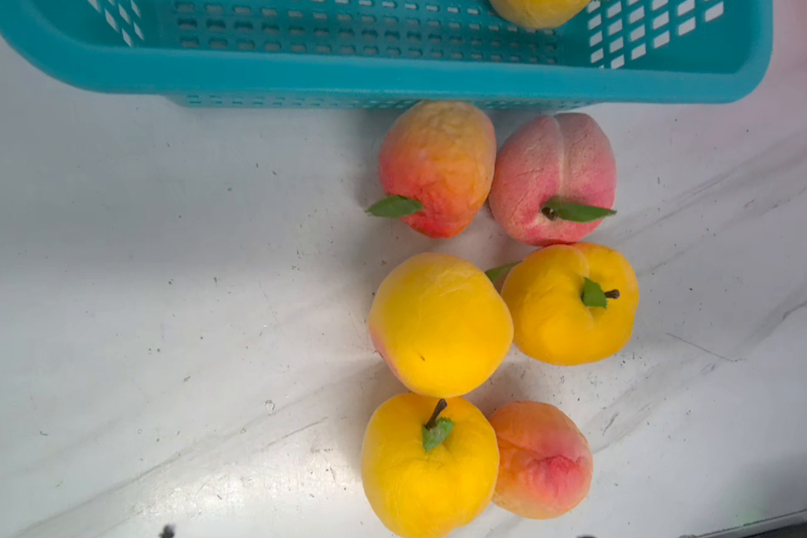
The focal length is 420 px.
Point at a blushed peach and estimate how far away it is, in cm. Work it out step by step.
Position in the image: (438, 152)
Edge pixels: (379, 167), (493, 171)
Apparent size = √((493 − 379)² + (171 − 167)²) = 114 px
True size ≈ 6.0 cm
Depth = focal length × true size / apparent size = 420 × 6.0 / 114 = 22.1 cm
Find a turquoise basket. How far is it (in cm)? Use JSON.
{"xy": [227, 25], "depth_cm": 23.6}
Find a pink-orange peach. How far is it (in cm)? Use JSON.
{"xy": [546, 461], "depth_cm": 23.6}
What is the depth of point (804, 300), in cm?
39.0
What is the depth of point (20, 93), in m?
0.212
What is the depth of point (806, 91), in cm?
37.7
